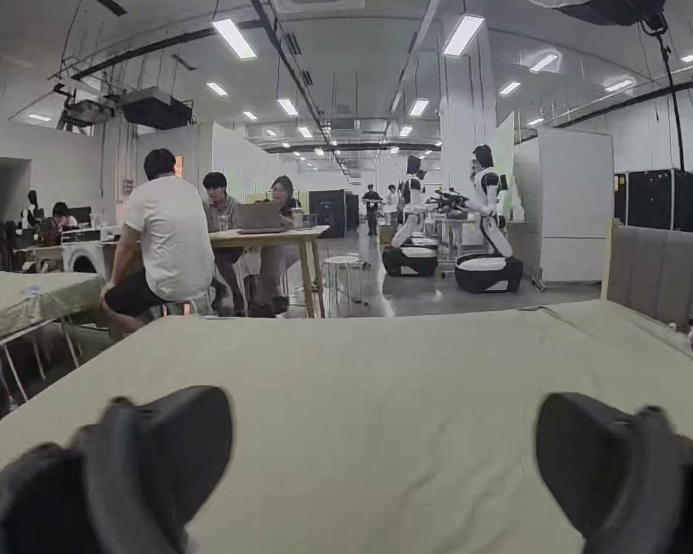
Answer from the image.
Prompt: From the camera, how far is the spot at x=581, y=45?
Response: 4.25 m

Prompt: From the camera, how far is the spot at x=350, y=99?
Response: 7.58 m

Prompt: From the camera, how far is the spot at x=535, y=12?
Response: 3.66 m

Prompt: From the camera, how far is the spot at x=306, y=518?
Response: 0.35 m

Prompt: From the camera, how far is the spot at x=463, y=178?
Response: 5.45 m

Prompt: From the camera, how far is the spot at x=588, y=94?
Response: 5.48 m

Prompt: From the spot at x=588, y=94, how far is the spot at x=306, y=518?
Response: 9.76 m

